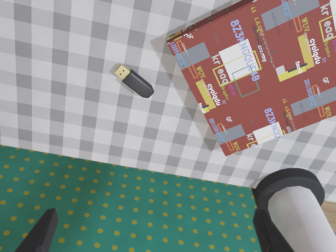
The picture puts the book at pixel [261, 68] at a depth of 12.6 inches.
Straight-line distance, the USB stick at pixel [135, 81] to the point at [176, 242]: 19.5 inches.
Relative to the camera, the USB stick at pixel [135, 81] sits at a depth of 13.3 inches.
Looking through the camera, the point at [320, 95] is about 13.3 inches away.
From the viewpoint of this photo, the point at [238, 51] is 12.2 inches away.
